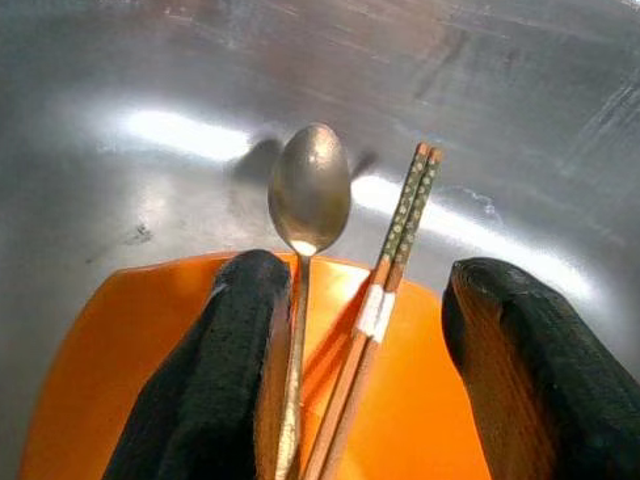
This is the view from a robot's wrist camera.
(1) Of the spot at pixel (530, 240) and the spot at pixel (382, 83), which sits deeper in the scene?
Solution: the spot at pixel (530, 240)
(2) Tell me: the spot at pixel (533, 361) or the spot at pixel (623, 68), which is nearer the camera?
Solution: the spot at pixel (533, 361)
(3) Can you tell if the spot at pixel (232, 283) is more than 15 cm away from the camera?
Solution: no
